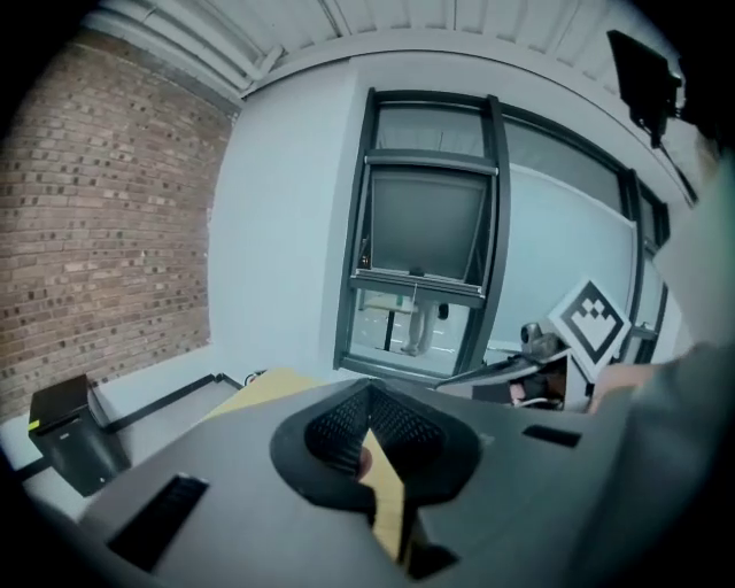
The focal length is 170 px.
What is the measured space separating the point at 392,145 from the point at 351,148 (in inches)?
18.46

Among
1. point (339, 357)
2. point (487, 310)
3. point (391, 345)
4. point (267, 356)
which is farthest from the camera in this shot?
point (391, 345)

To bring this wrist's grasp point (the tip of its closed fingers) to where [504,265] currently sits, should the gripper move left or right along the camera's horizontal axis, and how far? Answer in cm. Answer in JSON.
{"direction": "right", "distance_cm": 81.9}

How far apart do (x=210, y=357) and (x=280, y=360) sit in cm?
89.7

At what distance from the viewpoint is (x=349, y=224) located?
1082 millimetres

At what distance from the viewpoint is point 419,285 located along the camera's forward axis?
1.047 m

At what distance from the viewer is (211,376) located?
3.956 feet

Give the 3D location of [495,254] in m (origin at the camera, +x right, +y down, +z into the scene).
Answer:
(0.766, -0.235, 0.882)

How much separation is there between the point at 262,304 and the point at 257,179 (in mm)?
851

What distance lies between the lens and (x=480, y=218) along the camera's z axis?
1.035m

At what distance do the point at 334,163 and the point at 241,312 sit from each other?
45.20 inches

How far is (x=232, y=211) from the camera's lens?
1029 millimetres

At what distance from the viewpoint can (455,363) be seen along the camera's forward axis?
4.200ft

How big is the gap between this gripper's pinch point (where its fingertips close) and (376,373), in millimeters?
1280

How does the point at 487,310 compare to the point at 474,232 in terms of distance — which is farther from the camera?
the point at 474,232

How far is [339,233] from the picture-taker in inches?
38.96

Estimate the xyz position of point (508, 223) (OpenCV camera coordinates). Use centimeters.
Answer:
(85.3, -42.5, 83.5)

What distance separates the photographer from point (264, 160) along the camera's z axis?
0.913 m

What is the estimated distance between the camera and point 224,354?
1235 mm

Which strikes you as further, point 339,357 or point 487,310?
point 339,357

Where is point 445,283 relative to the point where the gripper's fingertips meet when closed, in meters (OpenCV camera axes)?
(0.474, -0.119, 0.901)

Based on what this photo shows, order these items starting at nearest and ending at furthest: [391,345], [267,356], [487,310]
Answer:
1. [487,310]
2. [267,356]
3. [391,345]

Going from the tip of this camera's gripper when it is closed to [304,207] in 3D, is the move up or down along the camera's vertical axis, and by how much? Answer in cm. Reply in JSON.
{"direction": "up", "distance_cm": 53.0}

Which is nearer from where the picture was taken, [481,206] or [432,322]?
[481,206]

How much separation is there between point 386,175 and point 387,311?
109.7 cm

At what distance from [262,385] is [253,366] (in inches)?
32.90

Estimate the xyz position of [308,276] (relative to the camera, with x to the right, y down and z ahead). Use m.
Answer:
(-0.313, -0.095, 0.911)
